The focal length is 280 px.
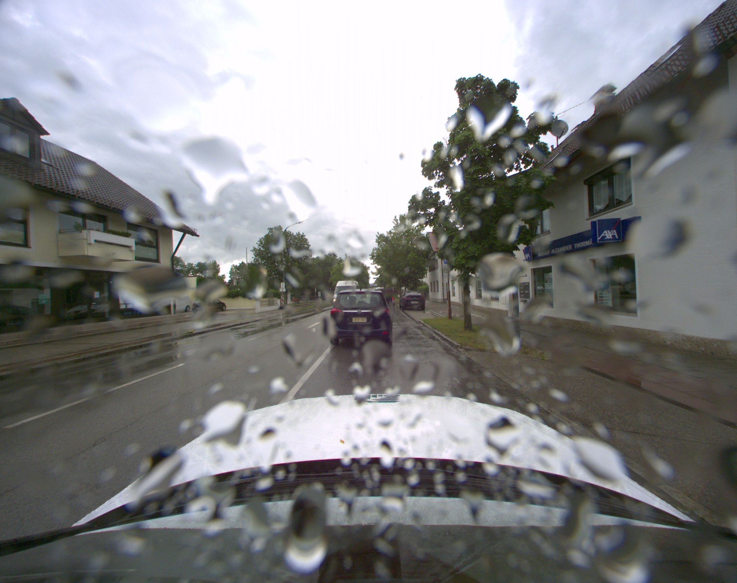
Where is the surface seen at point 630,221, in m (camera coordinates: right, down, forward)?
(6.57, -1.72, 7.06)

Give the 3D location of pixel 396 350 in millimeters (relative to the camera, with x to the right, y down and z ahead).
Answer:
(593, 1578, 7255)

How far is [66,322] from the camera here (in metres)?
12.6

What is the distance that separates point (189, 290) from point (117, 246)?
62.7 ft

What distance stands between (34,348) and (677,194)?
18931mm

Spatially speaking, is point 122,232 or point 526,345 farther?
point 122,232

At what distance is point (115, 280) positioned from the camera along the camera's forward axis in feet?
49.6

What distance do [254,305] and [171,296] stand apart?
12326mm

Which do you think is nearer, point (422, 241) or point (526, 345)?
point (526, 345)

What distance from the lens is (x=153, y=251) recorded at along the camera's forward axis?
17822 mm

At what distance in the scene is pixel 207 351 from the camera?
7.83 meters

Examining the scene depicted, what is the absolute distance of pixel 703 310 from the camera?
5.65m

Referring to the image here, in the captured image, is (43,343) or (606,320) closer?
(606,320)

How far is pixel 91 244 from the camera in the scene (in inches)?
497

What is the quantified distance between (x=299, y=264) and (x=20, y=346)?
96.5ft

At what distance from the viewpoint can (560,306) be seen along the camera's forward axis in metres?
10.3

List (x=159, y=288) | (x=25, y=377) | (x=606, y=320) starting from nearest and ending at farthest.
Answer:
(x=25, y=377) < (x=606, y=320) < (x=159, y=288)

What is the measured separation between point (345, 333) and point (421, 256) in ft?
103

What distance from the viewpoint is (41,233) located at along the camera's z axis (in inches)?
466

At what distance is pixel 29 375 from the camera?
6.37 metres

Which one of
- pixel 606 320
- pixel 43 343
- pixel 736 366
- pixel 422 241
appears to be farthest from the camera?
pixel 422 241

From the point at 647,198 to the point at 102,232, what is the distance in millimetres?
20721

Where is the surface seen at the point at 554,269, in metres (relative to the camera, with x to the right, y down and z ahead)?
(6.94, -0.77, 10.57)
